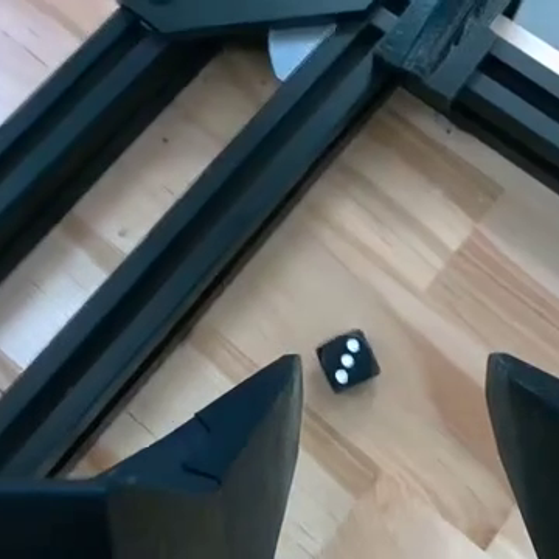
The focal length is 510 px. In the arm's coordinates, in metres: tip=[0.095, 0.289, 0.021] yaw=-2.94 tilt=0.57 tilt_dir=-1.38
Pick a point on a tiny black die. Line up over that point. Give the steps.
Tiny black die: at (347, 361)
Where the gripper would land: (388, 378)
Offset right in the picture ≈ -0.012 m
Offset up in the picture ≈ 0.003 m
Picture right, in the arm's axes = (cos(yaw), sin(yaw)) = (cos(-2.94), sin(-2.94)) = (-0.980, -0.200)
Picture up, in the arm's axes = (-sin(yaw), cos(yaw)) = (0.200, -0.980)
Move = offset right · picture right + offset up · picture up = -0.012 · (-0.980, -0.200) + 0.003 · (0.200, -0.980) = (0.012, -0.001) m
Target = tip + move = (0.095, 0.289) + (0.012, -0.001) = (0.107, 0.288) m
Length of the move = √(0.012² + (-0.001)²) = 0.012 m
Lined up before moving (within 0.02 m)? 0.012 < 0.02, so yes
